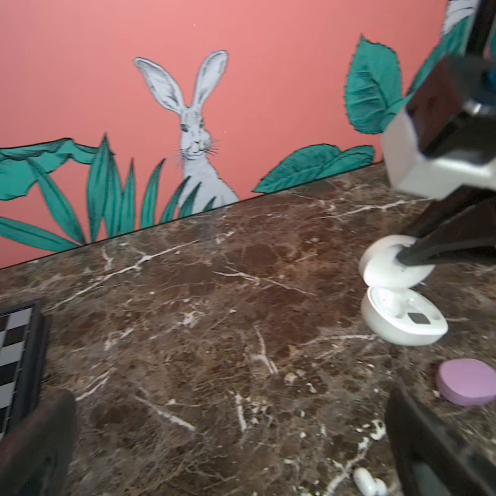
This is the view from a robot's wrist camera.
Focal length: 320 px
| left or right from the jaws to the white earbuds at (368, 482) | Right. |
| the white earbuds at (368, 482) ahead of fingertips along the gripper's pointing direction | 98 mm. |
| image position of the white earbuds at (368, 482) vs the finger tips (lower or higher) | Lower. |
